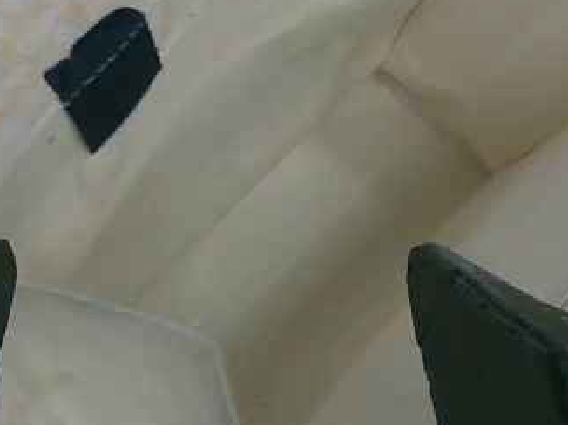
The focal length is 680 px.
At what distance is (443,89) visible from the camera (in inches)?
18.15

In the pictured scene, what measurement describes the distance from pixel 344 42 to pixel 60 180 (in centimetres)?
23.1

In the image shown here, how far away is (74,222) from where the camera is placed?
8.83 inches

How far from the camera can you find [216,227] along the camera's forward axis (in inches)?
17.37

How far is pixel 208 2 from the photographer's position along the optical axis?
230 millimetres

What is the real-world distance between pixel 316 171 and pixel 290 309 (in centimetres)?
9.8

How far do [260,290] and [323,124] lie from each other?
0.130 meters

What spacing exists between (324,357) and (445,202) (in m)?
0.144

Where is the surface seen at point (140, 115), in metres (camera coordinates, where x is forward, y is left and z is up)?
(0.225, 0.049, 0.033)

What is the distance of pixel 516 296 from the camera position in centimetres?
11.5

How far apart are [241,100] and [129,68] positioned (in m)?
0.144

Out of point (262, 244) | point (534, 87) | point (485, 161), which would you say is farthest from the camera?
point (485, 161)

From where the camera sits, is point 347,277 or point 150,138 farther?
point 347,277

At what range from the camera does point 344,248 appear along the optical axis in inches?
18.24

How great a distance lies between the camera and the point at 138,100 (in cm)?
21.3

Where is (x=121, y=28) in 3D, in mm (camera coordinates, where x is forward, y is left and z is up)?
(187, 46, 52)

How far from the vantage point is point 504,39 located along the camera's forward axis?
1.312ft

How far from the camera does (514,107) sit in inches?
16.83

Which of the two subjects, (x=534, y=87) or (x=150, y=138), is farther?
(x=534, y=87)

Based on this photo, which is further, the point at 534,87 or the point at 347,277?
the point at 347,277

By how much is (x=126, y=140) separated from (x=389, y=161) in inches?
11.74

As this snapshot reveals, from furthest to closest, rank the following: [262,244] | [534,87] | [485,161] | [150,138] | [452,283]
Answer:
[485,161] → [262,244] → [534,87] → [150,138] → [452,283]

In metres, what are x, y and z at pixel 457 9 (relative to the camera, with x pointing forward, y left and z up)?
(0.407, -0.101, 0.120)
